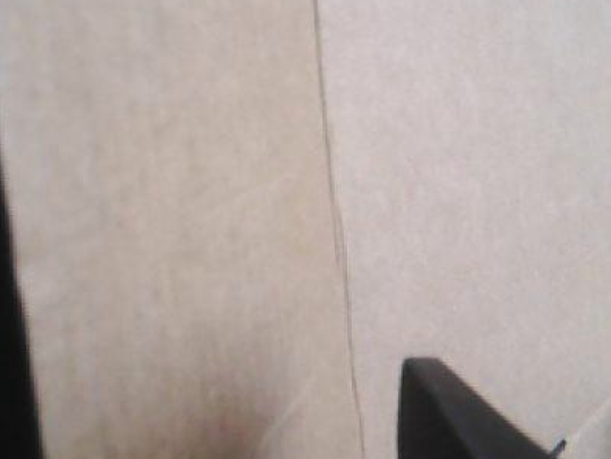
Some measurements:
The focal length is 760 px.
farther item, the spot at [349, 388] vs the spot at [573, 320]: spot at [573, 320]
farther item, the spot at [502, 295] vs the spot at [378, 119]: spot at [502, 295]
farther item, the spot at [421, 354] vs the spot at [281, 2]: spot at [421, 354]
